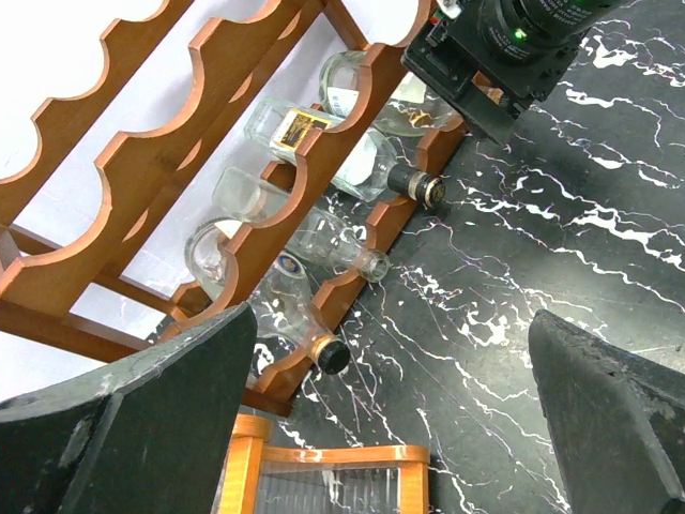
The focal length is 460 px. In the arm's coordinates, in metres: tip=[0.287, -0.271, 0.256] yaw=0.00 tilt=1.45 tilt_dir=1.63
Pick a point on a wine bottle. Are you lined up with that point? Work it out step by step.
Wine bottle: at (371, 174)
Spot straight below the gripper: (545, 444)
Gap right in the picture: about -0.123 m
Gap up in the picture: about 0.269 m
Picture right, in the arm's axes = (cos(yaw), sin(yaw)) = (cos(0.00), sin(0.00)) = (1.000, 0.000)
Picture up, in the arm's axes = (-sin(yaw), cos(yaw)) = (0.000, 1.000)
Move = gap right * picture right + gap up * picture up = -0.123 * (1.000, 0.000) + 0.269 * (0.000, 1.000) = (-0.123, 0.269) m
Target = tip + move = (0.287, -0.271) + (-0.123, 0.269) = (0.164, -0.002) m
Length of the move = sqrt((-0.123)^2 + 0.269^2) = 0.296 m
Lined up (within 0.02 m)? 0.296 >= 0.02, so no
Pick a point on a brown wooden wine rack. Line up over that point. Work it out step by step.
Brown wooden wine rack: at (21, 304)
Spot straight below the gripper: (545, 444)
Gap right in the picture: about -0.232 m
Gap up in the picture: about 0.052 m
Picture right, in the arm's axes = (cos(yaw), sin(yaw)) = (cos(0.00), sin(0.00)) = (1.000, 0.000)
Picture up, in the arm's axes = (-sin(yaw), cos(yaw)) = (0.000, 1.000)
Move = gap right * picture right + gap up * picture up = -0.232 * (1.000, 0.000) + 0.052 * (0.000, 1.000) = (-0.232, 0.052) m
Target = tip + move = (0.287, -0.271) + (-0.232, 0.052) = (0.055, -0.219) m
Length of the move = sqrt((-0.232)^2 + 0.052^2) = 0.238 m
Lined up to begin with (within 0.02 m)? 0.238 >= 0.02, so no
